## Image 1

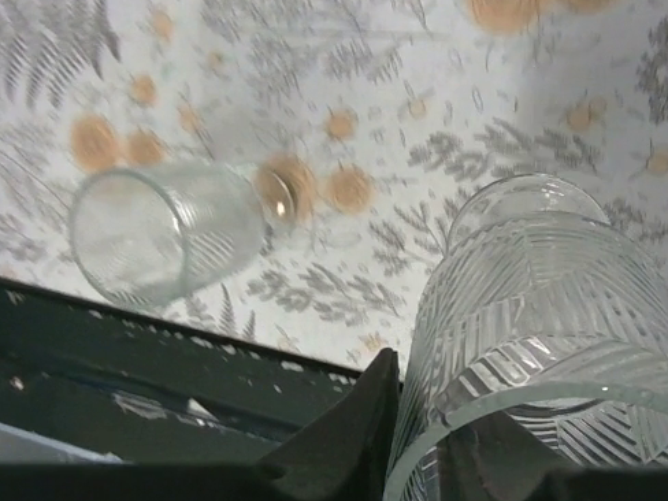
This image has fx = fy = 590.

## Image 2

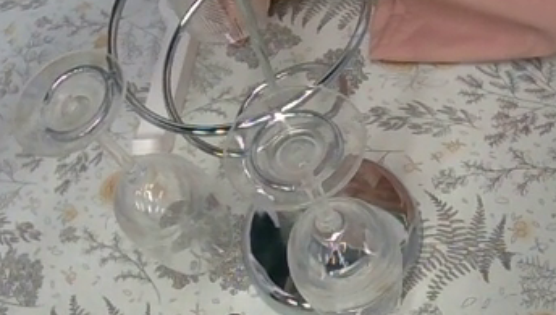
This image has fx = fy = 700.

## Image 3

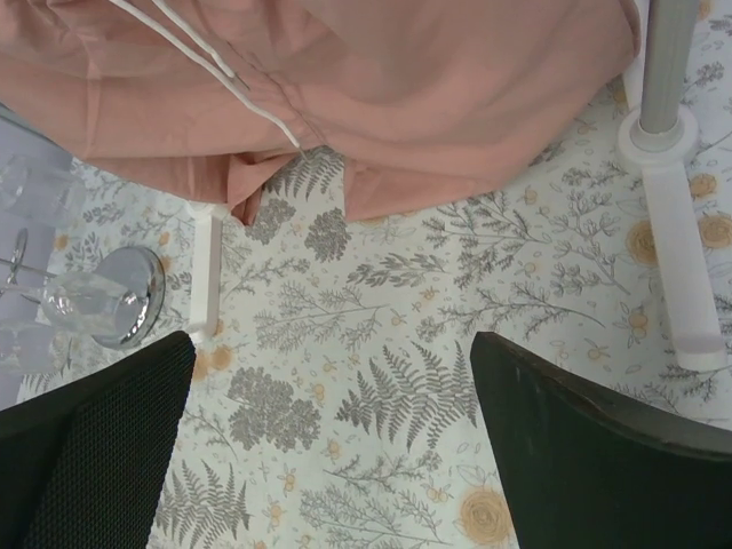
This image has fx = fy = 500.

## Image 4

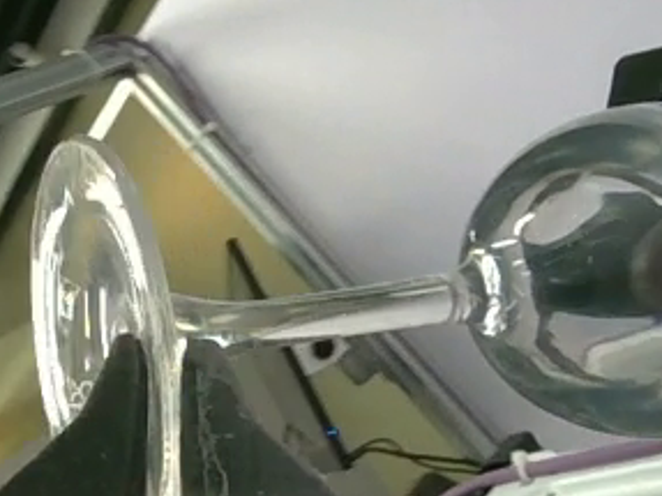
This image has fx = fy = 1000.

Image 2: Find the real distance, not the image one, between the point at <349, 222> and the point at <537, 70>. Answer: 11.7 inches
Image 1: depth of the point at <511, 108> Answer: 12.4 inches
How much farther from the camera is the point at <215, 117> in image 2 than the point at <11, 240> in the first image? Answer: 7.6 inches
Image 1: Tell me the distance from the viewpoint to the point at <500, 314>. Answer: 4.2 inches
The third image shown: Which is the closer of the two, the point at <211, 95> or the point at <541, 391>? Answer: The point at <541, 391>
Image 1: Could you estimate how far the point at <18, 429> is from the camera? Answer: 20.7 inches
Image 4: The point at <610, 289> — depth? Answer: 7.5 inches
